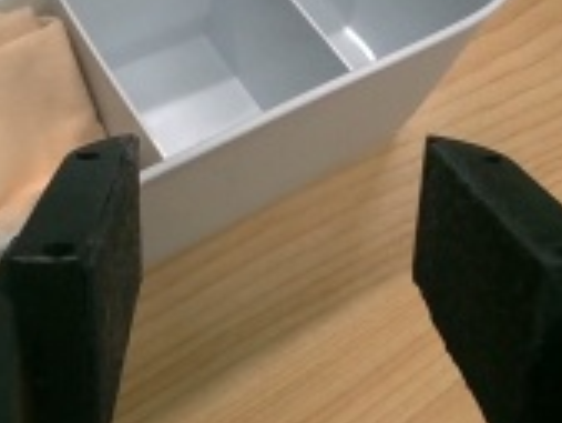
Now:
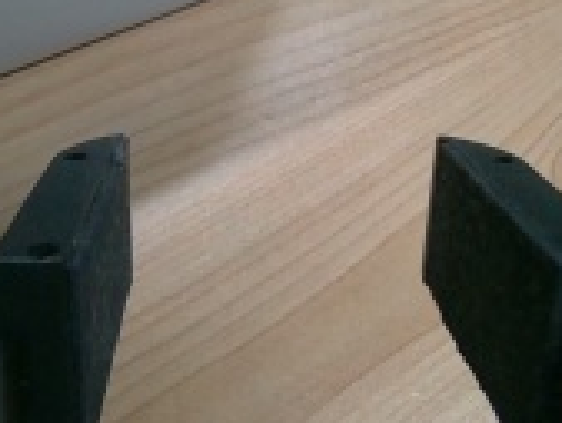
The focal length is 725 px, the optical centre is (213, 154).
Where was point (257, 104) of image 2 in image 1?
[375, 252]
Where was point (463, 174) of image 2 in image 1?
on the gripper
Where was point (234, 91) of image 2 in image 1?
[357, 242]
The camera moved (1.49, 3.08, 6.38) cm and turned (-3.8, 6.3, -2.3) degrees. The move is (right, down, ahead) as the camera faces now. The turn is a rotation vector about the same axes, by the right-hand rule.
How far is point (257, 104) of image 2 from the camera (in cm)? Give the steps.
Match in image 1: (375, 252)
Lens distortion: small
Without the rotation = (375, 252) rotated by (3.8, -6.3, 2.3) degrees = (289, 207)
Parallax in y = 207 - 104 = 103 px
Pixels from centre = 207 - 154 = 53 px
Depth = (focal length × move down - pixels from centre × move ahead) / parallax = (725 × 3.08 - 53 × 6.38) / 103 = (2233 - 338.14) / 103 = 1894.86 / 103 = 18.4 cm
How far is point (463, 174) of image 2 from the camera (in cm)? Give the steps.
Match in image 1: it moves with the camera, so can't triangulate
Estimated depth ≈ 9.2 cm
